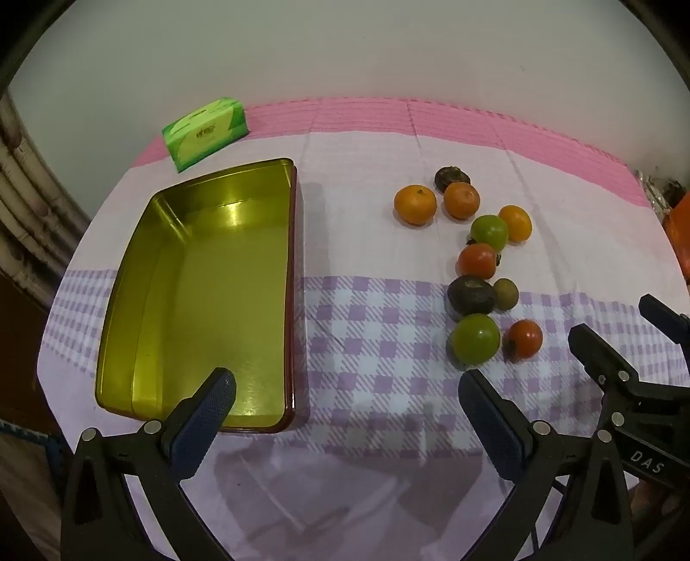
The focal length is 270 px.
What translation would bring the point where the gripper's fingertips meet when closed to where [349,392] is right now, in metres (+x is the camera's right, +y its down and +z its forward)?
(0.002, 0.035, 0.045)

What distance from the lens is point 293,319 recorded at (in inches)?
6.08

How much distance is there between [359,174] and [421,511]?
1.070 ft

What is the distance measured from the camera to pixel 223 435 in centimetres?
16.3

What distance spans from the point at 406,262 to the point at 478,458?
0.170m

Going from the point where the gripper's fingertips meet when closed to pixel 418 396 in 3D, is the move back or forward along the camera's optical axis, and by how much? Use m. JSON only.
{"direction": "forward", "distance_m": 0.041}

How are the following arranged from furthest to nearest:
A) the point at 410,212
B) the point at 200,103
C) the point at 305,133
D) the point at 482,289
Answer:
the point at 200,103, the point at 305,133, the point at 410,212, the point at 482,289

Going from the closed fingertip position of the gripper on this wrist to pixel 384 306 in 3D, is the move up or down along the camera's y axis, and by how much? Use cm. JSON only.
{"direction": "up", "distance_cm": 2.4}

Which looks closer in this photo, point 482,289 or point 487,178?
point 482,289

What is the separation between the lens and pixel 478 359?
16.1 centimetres

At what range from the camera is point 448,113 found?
361mm

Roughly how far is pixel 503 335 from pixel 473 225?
101 millimetres

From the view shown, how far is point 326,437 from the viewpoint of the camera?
0.531 ft

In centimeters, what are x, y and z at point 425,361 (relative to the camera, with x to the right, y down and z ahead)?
(5.8, 5.0, 18.3)

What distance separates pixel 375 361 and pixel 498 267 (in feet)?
0.476

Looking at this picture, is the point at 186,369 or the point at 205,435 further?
the point at 186,369

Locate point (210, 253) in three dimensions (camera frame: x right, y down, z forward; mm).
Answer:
(-137, -40, 241)

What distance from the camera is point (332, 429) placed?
16.4cm

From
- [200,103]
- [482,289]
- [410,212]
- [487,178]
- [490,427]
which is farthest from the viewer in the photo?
[200,103]

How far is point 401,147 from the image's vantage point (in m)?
0.309

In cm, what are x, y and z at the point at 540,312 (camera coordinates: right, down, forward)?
(17.6, 1.8, 19.4)

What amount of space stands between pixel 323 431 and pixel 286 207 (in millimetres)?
212

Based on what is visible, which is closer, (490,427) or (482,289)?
(490,427)

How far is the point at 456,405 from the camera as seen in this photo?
16.7 centimetres

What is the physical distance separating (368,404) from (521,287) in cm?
17.1

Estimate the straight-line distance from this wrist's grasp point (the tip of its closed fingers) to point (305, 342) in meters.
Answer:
0.073

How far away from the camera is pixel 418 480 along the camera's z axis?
0.472ft
